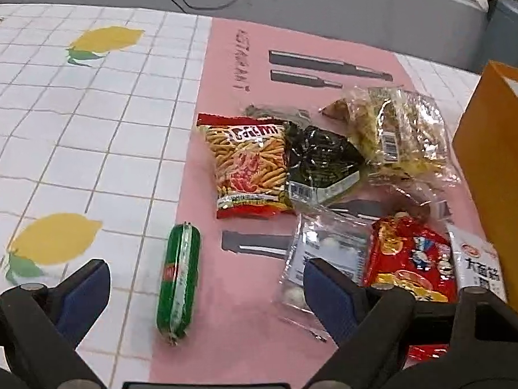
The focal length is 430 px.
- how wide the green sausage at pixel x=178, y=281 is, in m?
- approx. 0.022 meters
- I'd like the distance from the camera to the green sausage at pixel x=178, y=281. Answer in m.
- approx. 0.257 meters
